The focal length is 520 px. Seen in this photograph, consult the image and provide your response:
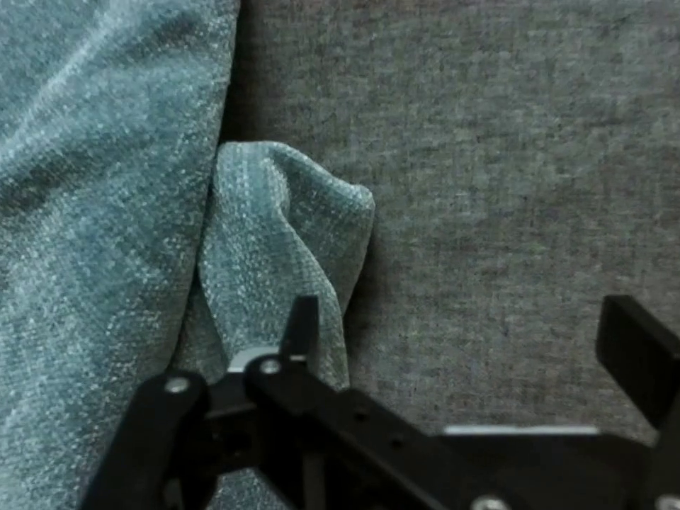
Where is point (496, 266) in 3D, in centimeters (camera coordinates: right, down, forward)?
(7.2, 0.5, 23.6)

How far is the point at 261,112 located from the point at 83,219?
10.7cm

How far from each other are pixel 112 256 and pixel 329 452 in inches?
5.55

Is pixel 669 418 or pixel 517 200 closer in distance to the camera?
pixel 669 418

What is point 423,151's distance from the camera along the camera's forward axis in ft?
0.806

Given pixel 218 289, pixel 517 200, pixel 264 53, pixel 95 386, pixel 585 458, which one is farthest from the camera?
pixel 264 53

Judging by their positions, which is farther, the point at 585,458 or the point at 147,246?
the point at 147,246

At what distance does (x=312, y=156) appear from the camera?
0.264 metres

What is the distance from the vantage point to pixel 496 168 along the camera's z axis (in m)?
0.237

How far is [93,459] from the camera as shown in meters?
0.186

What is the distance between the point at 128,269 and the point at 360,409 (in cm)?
13.7

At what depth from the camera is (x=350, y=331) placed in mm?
254

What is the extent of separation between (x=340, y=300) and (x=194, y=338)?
0.066m

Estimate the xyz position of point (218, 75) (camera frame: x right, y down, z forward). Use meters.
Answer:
(-0.053, -0.079, 0.232)

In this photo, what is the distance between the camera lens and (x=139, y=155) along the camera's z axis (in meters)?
0.209

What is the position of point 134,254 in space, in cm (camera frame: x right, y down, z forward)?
(-7.8, 0.0, 20.2)

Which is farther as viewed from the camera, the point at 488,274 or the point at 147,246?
the point at 488,274

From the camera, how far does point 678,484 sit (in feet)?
0.231

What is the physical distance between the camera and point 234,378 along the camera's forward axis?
4.71 inches

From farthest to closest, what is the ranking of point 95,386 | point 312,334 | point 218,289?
point 218,289, point 95,386, point 312,334

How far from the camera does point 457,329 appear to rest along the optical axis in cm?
23.8

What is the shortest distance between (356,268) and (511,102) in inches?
4.12

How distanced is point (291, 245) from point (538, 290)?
114 millimetres
